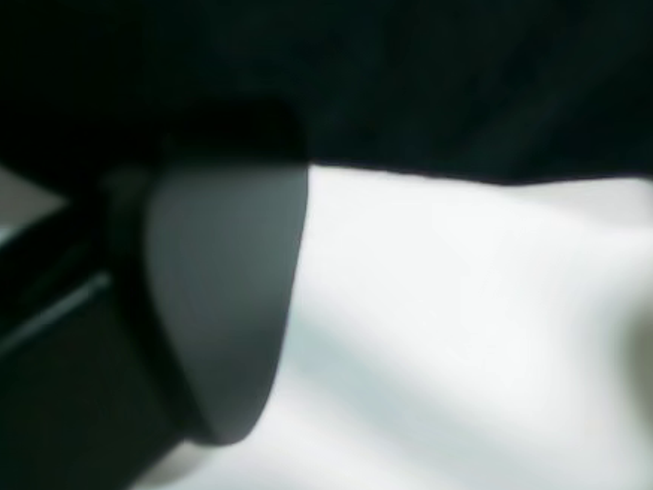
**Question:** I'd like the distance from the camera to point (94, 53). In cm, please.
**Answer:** Approx. 12.6 centimetres

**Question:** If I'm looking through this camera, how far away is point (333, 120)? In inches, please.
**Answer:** Approx. 4.2 inches

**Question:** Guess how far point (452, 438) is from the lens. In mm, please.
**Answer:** Approx. 111 millimetres

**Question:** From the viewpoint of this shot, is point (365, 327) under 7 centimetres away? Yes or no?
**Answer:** No

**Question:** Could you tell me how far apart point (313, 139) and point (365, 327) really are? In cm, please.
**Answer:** Approx. 2.7 centimetres

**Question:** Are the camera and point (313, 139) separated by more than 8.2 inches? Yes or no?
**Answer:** No

